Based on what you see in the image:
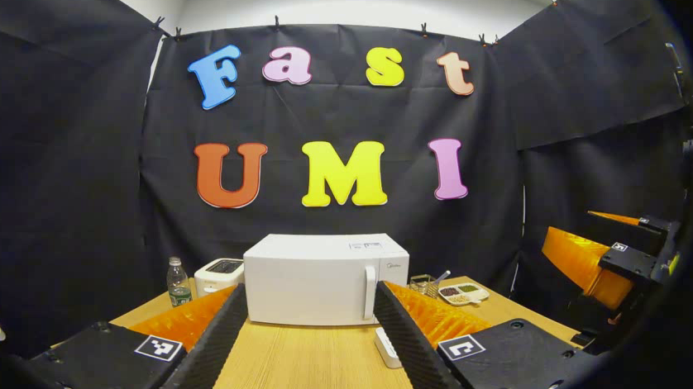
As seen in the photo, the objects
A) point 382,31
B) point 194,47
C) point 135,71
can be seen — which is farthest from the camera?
point 382,31

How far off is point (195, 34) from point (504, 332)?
5.067ft

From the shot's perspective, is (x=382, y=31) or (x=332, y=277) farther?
(x=382, y=31)

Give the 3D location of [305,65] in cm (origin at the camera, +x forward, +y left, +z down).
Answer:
(104.7, 17.2, -65.7)

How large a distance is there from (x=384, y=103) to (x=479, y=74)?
1.841ft

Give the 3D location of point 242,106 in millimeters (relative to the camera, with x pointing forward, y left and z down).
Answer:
(999, 436, -424)

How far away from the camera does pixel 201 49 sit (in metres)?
0.95

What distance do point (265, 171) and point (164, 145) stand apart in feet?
1.50

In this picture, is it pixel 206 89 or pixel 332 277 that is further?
pixel 206 89

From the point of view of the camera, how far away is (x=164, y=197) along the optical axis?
2.875ft

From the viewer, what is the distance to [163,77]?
0.89 m

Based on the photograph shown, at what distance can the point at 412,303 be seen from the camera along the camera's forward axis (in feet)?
0.42

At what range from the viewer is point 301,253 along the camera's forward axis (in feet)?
2.08

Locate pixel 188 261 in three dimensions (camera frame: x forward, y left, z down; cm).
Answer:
(92.9, 64.1, 33.6)

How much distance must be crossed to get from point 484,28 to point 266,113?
1.56m

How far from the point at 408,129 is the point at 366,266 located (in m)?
0.74

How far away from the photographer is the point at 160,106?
884 mm

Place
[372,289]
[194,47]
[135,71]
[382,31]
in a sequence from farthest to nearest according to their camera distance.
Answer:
[382,31]
[194,47]
[135,71]
[372,289]

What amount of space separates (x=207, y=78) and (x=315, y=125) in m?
0.57

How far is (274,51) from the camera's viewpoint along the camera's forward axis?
40.27 inches

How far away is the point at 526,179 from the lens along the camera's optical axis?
41.45 inches

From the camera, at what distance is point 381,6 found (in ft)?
4.92
